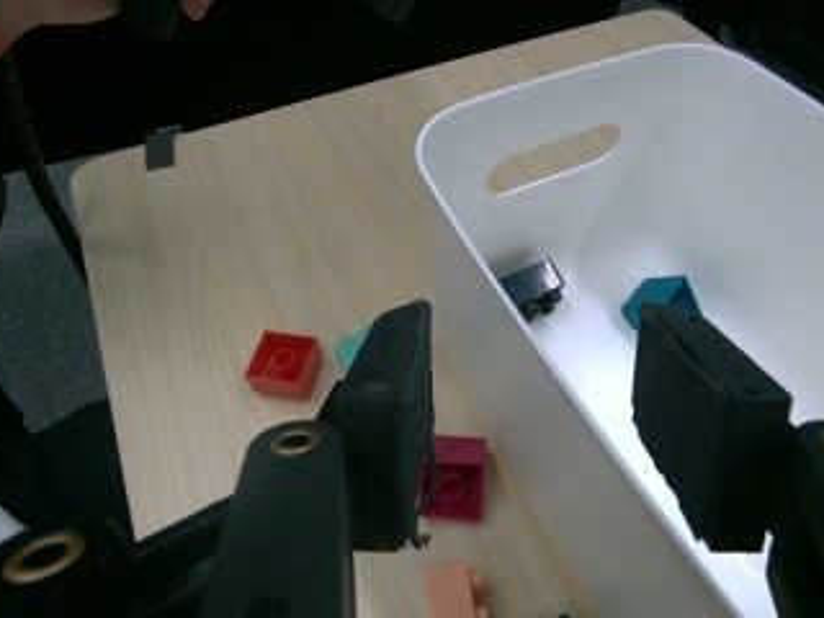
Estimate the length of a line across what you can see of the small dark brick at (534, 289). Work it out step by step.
True size ≈ 2.9 cm
Endpoints: (526, 269), (544, 312)
Size in pixels = √((544 − 526)² + (312 − 269)²) = 47 px
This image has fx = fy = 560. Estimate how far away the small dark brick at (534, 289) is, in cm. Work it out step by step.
Depth = focal length × true size / size in pixels = 560 × 2.9 / 47 = 34.6 cm
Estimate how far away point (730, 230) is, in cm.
32.0
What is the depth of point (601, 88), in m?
0.276
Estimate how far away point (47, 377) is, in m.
1.004
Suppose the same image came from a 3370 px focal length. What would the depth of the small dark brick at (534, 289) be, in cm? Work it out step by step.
Depth = focal length × true size / size in pixels = 3370 × 2.9 / 47 = 207.9 cm
